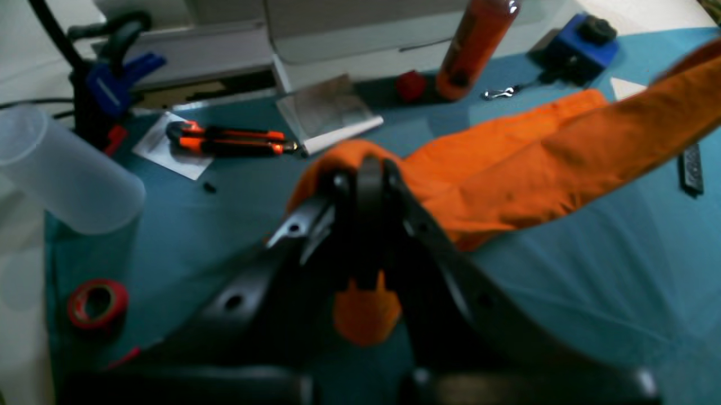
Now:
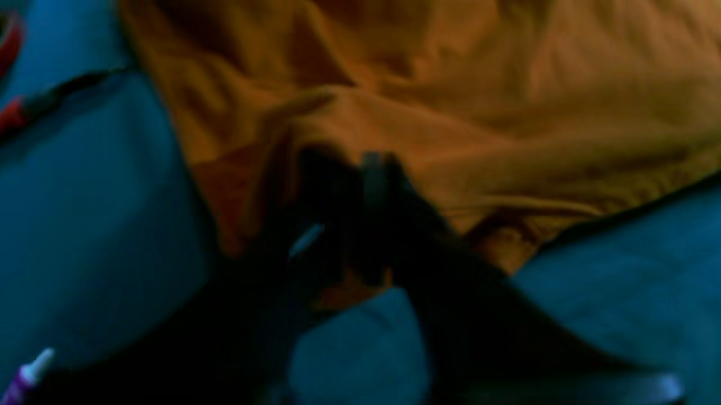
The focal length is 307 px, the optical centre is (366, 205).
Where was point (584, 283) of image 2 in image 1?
out of view
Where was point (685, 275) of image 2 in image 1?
out of view
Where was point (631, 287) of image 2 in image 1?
out of view
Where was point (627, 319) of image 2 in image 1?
out of view
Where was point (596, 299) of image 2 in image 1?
out of view
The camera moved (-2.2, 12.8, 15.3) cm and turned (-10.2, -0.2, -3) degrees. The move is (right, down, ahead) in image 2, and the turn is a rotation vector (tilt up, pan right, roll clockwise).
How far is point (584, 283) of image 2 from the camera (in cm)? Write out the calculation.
In image 1: out of view, so can't triangulate
Depth by eye ~ 18.5 cm
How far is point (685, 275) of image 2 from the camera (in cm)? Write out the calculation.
In image 1: out of view, so can't triangulate
Depth by eye ~ 19.4 cm
